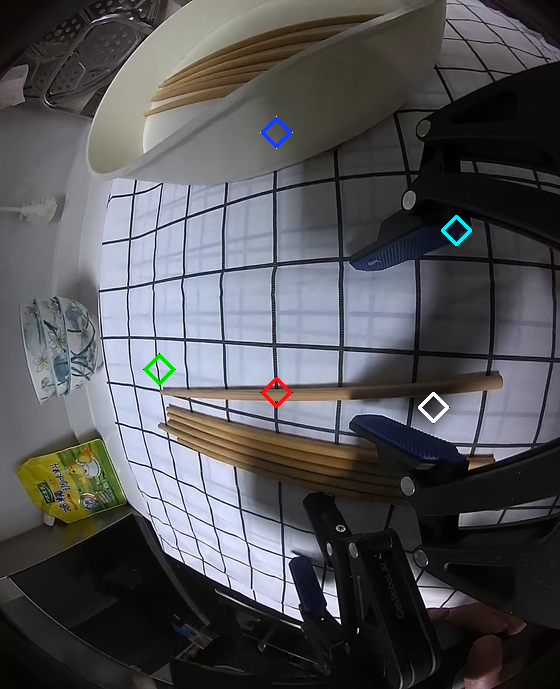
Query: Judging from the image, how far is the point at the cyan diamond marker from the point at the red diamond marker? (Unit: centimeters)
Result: My estimate is 12.5 centimetres.
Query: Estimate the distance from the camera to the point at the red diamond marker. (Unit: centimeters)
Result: The camera is 15.3 centimetres from the point at the red diamond marker.
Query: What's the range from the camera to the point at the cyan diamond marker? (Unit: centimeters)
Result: I'd say 6.5 centimetres.
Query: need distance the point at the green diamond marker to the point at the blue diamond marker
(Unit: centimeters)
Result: Just about 19.4 centimetres.
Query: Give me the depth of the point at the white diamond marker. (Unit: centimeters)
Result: 11.7 centimetres, roughly.
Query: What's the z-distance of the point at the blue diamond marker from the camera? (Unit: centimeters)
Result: 8.4 centimetres.
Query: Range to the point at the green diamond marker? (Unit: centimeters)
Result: The camera is 20.3 centimetres from the point at the green diamond marker.
